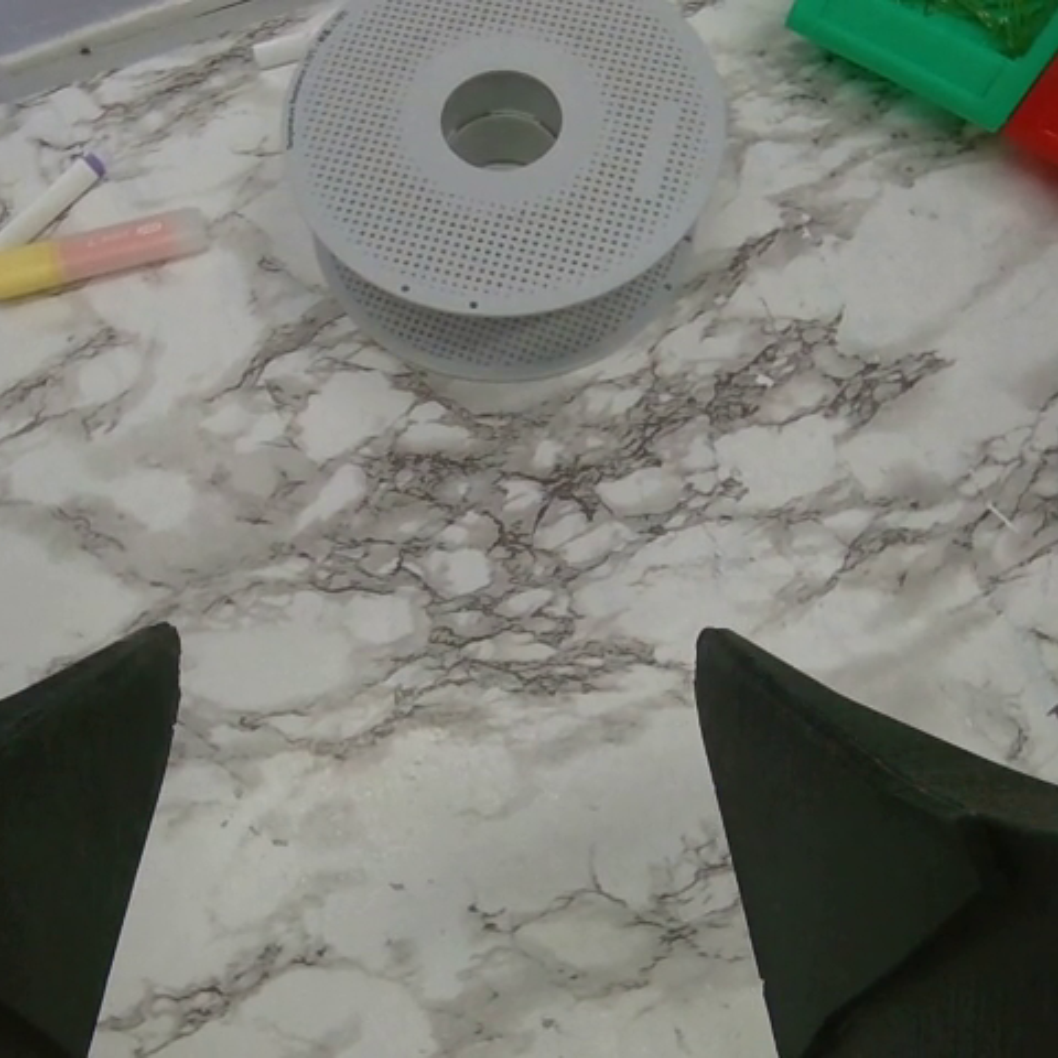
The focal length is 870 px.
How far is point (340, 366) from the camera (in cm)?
43.0
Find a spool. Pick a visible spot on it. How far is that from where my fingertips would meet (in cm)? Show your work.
Where the fingertips would meet: pixel (435, 649), depth: about 14.9 cm
Spool: pixel (503, 164), depth: about 40.4 cm
Ahead = object depth - fingertip depth = 40.4 - 14.9 = 25.5 cm
Right of the fingertips: about 2.0 cm
Down from the fingertips: about -19.5 cm
Distance = sqrt(ahead^2 + right^2 + down^2) = sqrt(25.5^2 + 2.0^2 + (-19.5)^2) = 32.2 cm
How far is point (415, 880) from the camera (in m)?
0.366
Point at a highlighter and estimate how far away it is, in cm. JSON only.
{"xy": [42, 265], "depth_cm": 43.6}
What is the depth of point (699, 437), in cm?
41.2
